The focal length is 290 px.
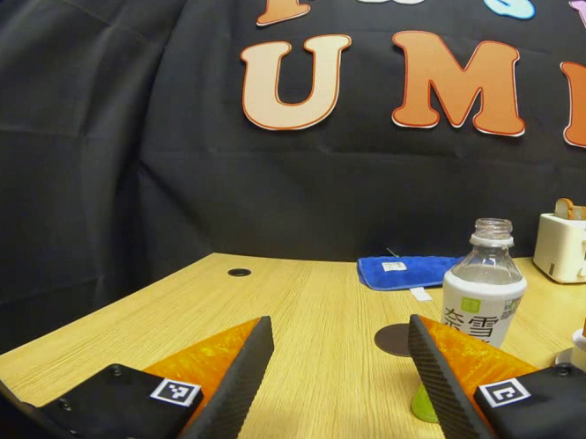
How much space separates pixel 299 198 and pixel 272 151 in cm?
14.7

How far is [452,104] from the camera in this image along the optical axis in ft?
1.765

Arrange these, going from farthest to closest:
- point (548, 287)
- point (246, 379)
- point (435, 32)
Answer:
1. point (435, 32)
2. point (548, 287)
3. point (246, 379)

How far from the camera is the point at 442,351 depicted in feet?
0.330

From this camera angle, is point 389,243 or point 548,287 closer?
point 548,287

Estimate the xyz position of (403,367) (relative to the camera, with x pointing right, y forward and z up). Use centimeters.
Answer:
(11.9, 27.1, -20.2)

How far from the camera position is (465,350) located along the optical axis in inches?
3.79

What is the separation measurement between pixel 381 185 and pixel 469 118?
0.294m

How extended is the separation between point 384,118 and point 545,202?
517 mm

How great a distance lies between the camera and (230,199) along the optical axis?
719 millimetres

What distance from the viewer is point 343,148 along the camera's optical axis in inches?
24.98

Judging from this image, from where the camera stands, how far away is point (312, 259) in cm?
71.5

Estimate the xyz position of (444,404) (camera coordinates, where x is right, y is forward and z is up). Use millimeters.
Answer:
(52, 73, -82)

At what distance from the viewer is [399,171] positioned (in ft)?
2.005

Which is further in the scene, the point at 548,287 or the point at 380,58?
the point at 380,58

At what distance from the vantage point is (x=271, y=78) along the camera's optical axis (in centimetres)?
64.2

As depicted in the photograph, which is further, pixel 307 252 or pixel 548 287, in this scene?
pixel 307 252

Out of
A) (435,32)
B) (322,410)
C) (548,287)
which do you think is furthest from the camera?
(435,32)

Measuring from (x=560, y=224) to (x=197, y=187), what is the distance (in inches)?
34.87

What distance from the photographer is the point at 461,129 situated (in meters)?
0.549

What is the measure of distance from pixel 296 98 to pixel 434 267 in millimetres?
560

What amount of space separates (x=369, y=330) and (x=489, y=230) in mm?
279

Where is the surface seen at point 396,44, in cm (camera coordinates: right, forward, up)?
(24.0, 54.3, 50.1)
